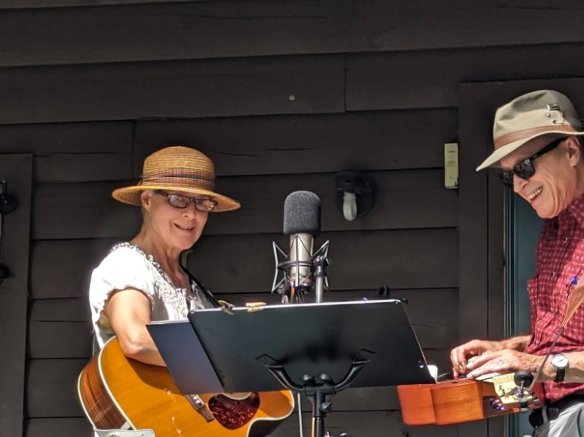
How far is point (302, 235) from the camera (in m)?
6.562
